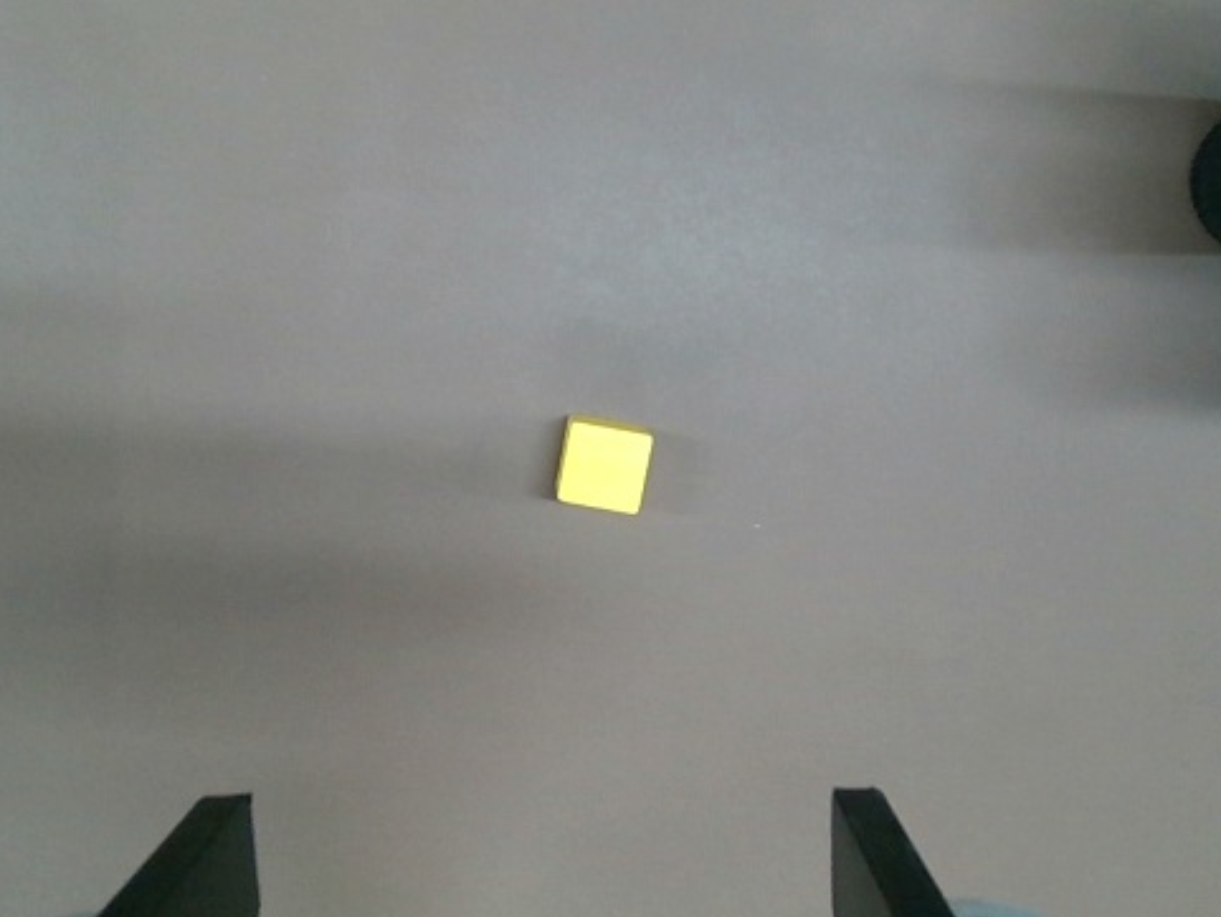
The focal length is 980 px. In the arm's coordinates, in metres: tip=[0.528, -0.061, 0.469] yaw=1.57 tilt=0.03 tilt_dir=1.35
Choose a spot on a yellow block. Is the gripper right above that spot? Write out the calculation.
Yellow block: pixel (606, 454)
Where the gripper would land: (560, 464)
Gap right in the picture ~ 0.028 m
Gap up in the picture ~ 0.005 m
Picture right, in the arm's axes = (cos(yaw), sin(yaw)) = (cos(1.57), sin(1.57)) = (0.001, 1.000)
Picture up, in the arm's axes = (-sin(yaw), cos(yaw)) = (-1.000, 0.001)
Move = gap right * picture right + gap up * picture up = 0.028 * (0.001, 1.000) + 0.005 * (-1.000, 0.001) = (-0.005, 0.028) m
Goal = tip + move = (0.528, -0.061) + (-0.005, 0.028) = (0.523, -0.033) m
Distance to move = sqrt((-0.005)**2 + 0.028**2) = 0.028 m
Lined up (within 0.02 m)? 0.028 >= 0.02, so no
